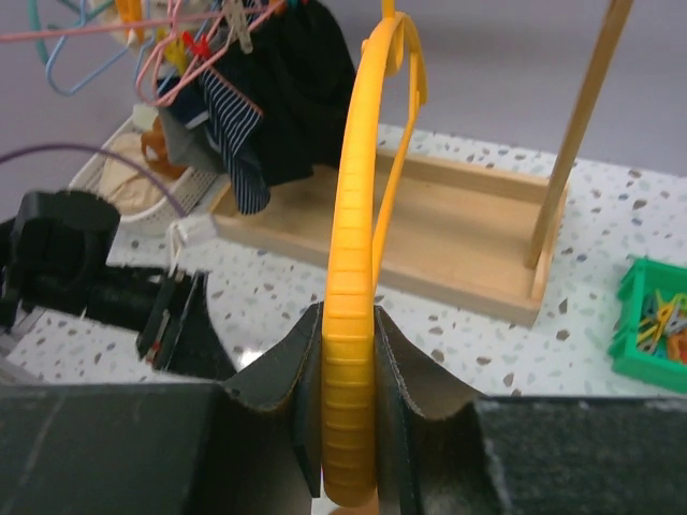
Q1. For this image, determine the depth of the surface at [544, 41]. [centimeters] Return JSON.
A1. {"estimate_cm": 61.2}

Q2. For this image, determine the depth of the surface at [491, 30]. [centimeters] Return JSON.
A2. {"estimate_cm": 63.2}

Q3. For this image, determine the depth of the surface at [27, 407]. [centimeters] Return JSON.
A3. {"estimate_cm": 3.3}

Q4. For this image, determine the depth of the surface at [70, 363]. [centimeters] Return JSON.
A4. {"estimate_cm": 68.9}

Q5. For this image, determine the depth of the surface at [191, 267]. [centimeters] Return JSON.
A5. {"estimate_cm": 75.6}

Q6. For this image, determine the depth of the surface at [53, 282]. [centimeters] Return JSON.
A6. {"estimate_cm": 36.0}

